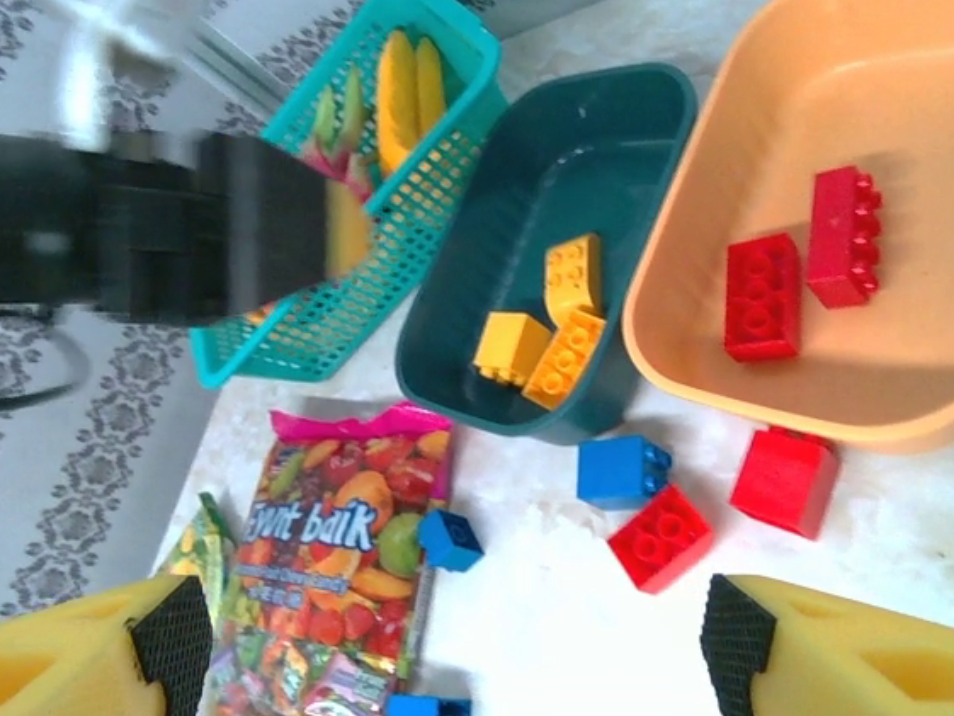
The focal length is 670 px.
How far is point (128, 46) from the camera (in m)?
0.225
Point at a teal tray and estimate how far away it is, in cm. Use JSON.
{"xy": [580, 160], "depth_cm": 50.1}
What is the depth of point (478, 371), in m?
0.486
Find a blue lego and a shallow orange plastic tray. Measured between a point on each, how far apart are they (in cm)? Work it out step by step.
Blue lego: pixel (626, 468), depth ≈ 35.0 cm
Shallow orange plastic tray: pixel (868, 68), depth ≈ 37.2 cm
Offset in the image plane ≈ 26.2 cm
Depth offset = 37.2 - 35.0 = 2.2 cm
Straight-line distance = sqrt(offset in the image plane^2 + depth offset^2) = sqrt(26.2^2 + 2.2^2) = 26.3 cm
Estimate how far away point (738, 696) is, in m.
0.084
